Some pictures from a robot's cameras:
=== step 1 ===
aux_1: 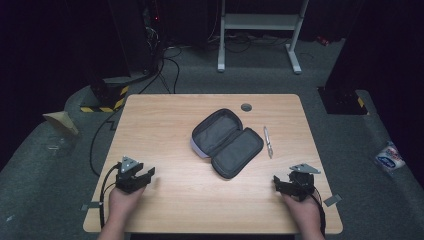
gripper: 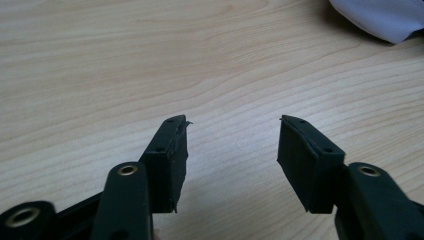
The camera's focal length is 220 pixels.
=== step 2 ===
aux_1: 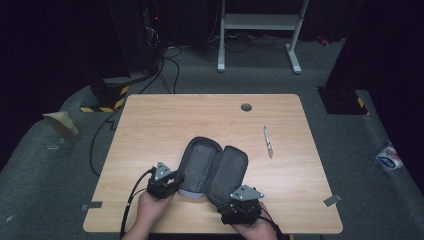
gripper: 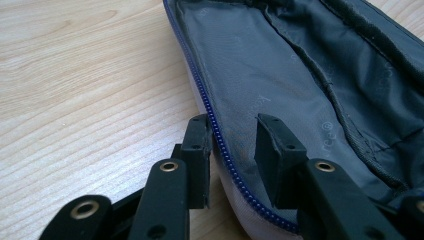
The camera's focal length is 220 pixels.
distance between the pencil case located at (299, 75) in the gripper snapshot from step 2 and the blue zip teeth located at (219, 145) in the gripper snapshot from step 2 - 12.0 cm
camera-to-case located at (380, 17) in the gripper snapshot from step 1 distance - 18.4 cm
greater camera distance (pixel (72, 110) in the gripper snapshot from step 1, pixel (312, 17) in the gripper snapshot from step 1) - pixel (312, 17) in the gripper snapshot from step 1
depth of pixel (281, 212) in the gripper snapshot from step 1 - 11.7 cm
